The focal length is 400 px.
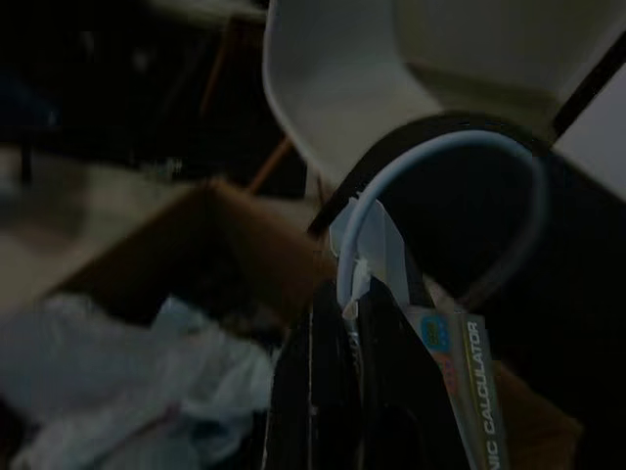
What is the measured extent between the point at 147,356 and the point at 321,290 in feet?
0.813

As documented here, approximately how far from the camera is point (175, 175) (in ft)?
3.630

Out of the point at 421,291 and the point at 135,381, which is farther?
the point at 135,381

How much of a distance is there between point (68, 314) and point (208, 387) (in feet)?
0.377

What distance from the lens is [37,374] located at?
27.5cm

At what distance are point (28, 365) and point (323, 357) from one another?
0.953ft

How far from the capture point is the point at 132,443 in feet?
0.897

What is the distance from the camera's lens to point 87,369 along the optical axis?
280 mm

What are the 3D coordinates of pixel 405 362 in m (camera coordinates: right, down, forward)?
(0.016, 0.024, 0.071)

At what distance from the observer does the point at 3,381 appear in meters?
0.272

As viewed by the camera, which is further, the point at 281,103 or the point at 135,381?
the point at 281,103

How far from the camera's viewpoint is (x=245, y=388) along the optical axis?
11.83 inches

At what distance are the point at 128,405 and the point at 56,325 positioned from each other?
77 mm

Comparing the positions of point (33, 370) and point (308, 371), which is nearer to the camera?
point (308, 371)

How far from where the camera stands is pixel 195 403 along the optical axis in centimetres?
28.7

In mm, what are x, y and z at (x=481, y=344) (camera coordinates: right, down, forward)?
(50, 34, 118)

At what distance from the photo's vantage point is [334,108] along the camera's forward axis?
33.46 inches
